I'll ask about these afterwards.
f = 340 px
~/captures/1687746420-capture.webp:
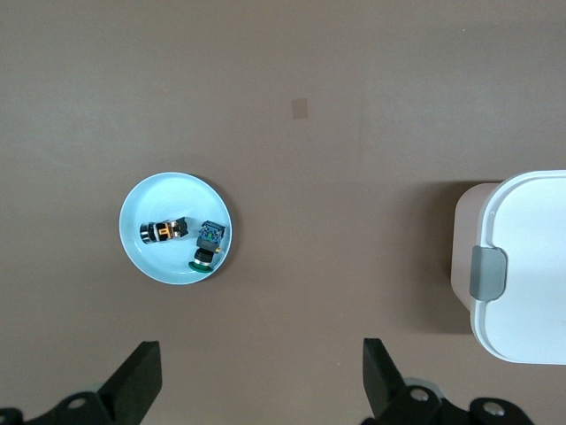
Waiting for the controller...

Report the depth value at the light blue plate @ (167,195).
about 55.7 centimeters
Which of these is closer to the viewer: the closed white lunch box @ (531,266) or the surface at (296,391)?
the closed white lunch box @ (531,266)
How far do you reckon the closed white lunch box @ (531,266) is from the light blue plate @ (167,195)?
about 51.5 centimeters
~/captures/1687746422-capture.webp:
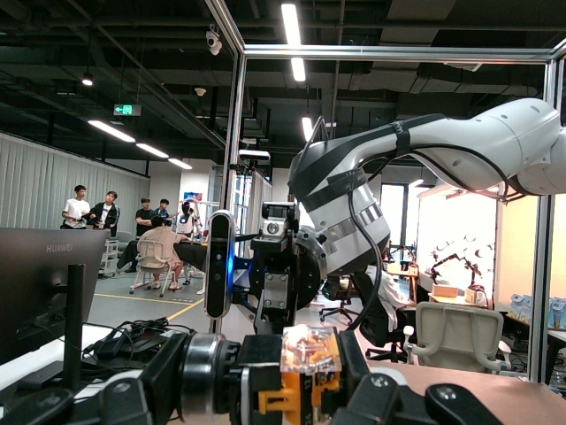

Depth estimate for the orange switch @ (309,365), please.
about 12.7 centimeters
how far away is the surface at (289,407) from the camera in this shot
about 12.7 centimeters
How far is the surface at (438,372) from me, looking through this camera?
about 125.0 centimeters
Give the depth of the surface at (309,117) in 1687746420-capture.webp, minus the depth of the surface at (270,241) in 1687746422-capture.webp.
18.9 centimeters
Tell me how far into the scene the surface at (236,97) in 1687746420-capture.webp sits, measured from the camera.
about 52.9 centimeters
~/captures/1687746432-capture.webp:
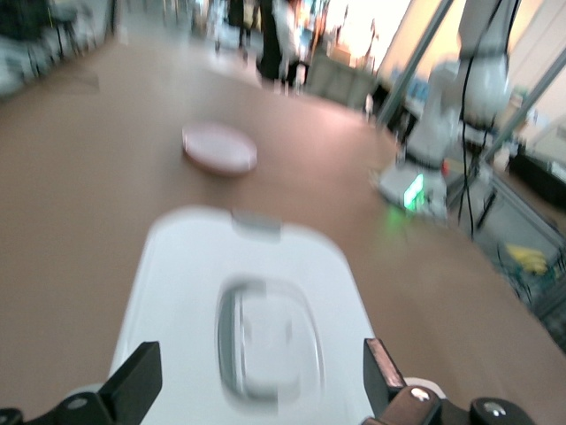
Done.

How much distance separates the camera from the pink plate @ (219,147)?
about 85.9 centimeters
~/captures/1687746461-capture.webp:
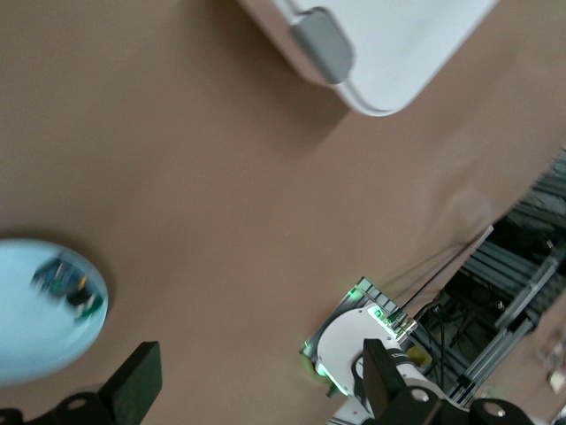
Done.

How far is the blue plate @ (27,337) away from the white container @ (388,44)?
about 54.2 centimeters
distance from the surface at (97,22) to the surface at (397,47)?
about 30.4 centimeters
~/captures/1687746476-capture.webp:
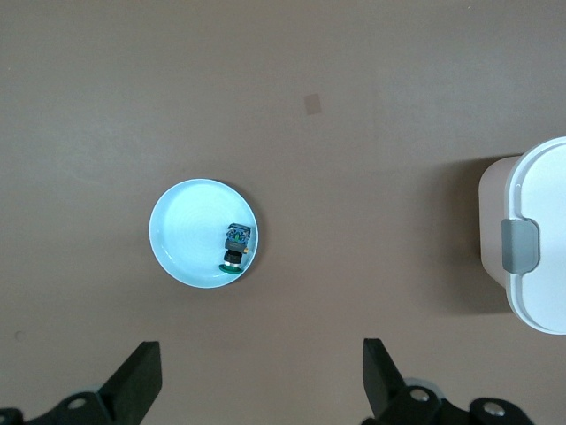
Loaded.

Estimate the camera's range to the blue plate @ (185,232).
about 58.4 centimeters
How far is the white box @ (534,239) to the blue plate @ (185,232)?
about 49.9 centimeters
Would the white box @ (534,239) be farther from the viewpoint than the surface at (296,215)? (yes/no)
no
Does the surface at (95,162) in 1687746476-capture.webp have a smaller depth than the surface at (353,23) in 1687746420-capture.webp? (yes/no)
no
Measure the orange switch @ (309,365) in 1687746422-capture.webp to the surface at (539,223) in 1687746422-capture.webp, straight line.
about 146.8 centimeters
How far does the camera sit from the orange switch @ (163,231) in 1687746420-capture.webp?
about 53.1 centimeters
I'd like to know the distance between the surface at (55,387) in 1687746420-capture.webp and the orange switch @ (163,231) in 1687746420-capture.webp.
about 38.6 centimeters
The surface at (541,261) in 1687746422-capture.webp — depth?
about 124.5 centimeters
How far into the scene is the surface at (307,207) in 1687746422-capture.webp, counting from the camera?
about 41.8 centimeters
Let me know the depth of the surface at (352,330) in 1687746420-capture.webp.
about 58.0 centimeters
